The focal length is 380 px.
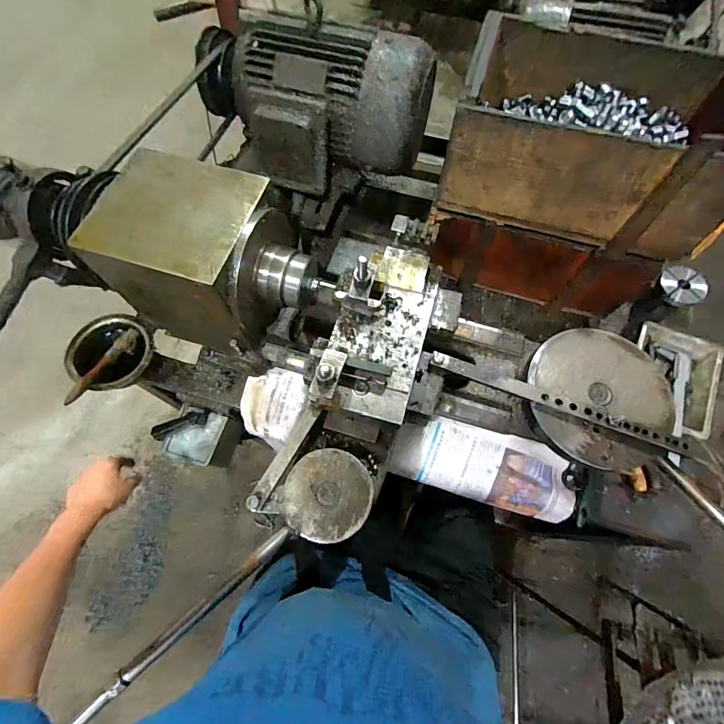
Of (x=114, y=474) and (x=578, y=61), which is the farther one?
(x=578, y=61)

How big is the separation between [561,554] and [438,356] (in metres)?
1.075

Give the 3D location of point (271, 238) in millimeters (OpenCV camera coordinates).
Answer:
(-122, -168, 520)

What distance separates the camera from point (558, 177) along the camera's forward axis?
1.606ft

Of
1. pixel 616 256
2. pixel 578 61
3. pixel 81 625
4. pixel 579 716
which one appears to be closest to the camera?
pixel 616 256

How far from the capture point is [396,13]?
1117mm

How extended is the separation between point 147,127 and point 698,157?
67.9cm

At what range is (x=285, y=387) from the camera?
63.2cm

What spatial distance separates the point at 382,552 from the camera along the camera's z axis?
589 mm

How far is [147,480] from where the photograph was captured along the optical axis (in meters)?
1.290

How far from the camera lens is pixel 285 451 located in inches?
17.47

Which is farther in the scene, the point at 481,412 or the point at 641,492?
the point at 641,492

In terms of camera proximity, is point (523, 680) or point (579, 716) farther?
point (523, 680)

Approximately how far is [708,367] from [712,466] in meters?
0.749

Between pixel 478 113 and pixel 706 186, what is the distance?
10.73 inches

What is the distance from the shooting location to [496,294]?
2.363 feet

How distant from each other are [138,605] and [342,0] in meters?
1.887

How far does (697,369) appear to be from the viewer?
2.140 feet

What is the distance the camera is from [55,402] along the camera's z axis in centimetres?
137.5

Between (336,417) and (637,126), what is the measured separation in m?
0.582

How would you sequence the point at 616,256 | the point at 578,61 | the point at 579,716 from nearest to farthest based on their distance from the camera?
1. the point at 616,256
2. the point at 578,61
3. the point at 579,716

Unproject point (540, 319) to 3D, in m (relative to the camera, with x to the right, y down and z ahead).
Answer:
(0.334, -0.079, 0.717)

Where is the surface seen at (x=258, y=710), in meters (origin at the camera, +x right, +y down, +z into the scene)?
(-0.066, 0.222, 0.244)
